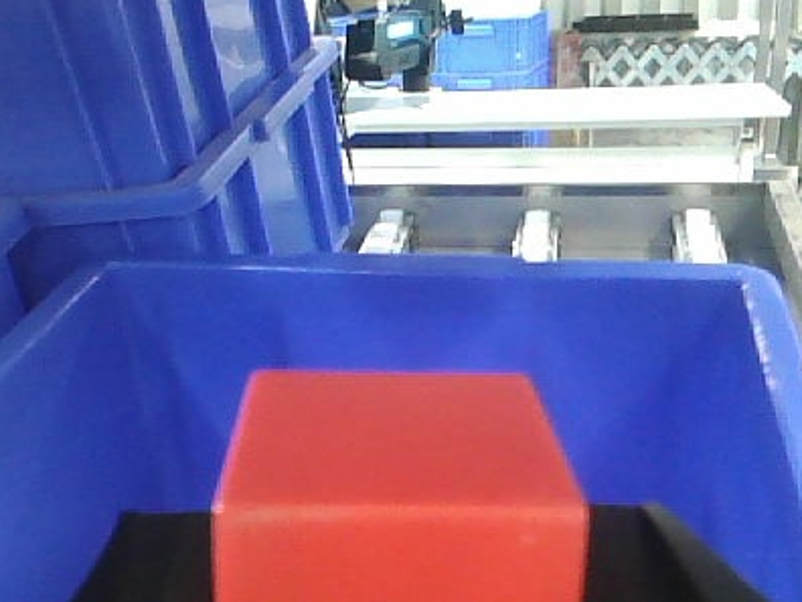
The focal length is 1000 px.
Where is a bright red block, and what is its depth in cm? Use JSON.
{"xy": [402, 511], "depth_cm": 9.6}
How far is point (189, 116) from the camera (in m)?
0.56
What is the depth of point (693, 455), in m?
0.52
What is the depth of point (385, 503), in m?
0.10
